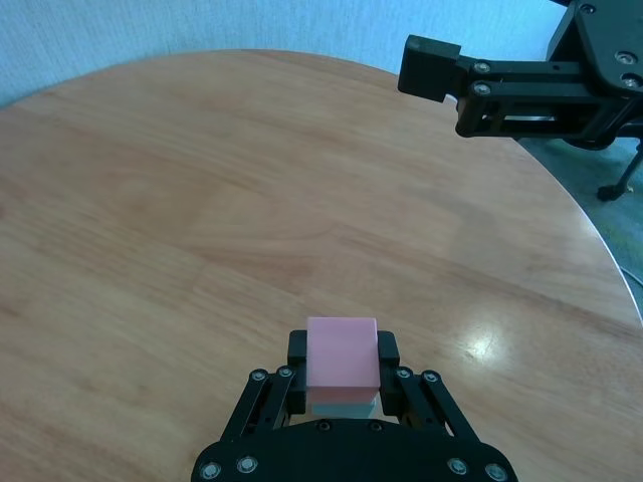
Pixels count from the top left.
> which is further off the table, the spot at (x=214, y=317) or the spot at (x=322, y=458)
spot at (x=322, y=458)
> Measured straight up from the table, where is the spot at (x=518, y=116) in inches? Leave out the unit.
6.8
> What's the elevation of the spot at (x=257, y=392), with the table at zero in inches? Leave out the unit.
4.2
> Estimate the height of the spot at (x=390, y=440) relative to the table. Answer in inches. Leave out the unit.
5.1
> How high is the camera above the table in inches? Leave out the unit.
9.7
